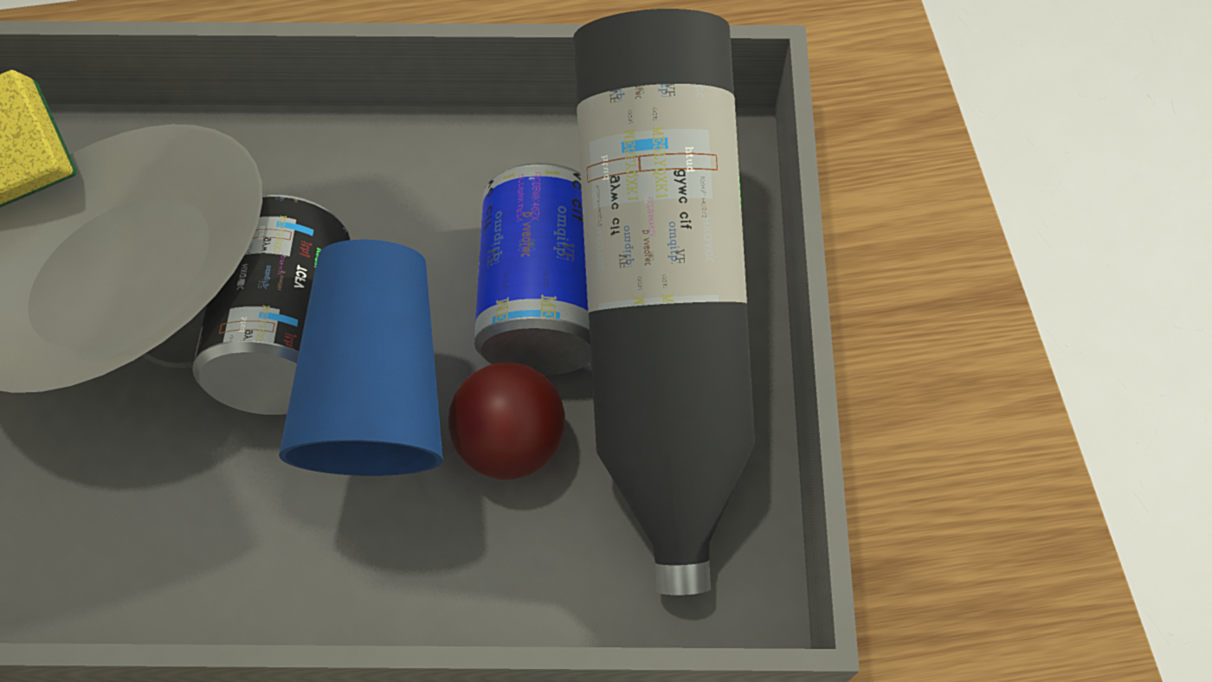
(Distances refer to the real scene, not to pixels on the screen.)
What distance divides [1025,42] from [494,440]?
1379 millimetres

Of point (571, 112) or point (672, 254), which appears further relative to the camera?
point (571, 112)

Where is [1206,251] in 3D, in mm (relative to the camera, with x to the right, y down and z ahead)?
(808, -121, 1584)

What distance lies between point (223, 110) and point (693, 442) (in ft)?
1.379

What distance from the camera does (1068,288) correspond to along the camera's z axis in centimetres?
156.0

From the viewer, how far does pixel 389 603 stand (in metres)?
0.661

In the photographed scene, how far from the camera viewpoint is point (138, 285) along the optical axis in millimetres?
677

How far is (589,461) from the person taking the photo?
69.7cm

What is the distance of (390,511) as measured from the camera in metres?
0.684

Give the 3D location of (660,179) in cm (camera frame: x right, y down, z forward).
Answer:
(2.8, -8.4, 61.4)

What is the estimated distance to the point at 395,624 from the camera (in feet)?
2.152

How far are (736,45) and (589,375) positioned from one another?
9.06 inches

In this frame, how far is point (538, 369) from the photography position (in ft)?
2.322

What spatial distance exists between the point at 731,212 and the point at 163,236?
1.105 ft

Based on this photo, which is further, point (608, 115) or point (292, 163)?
point (292, 163)

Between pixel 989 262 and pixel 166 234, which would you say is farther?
pixel 989 262

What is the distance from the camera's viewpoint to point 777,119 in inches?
31.21
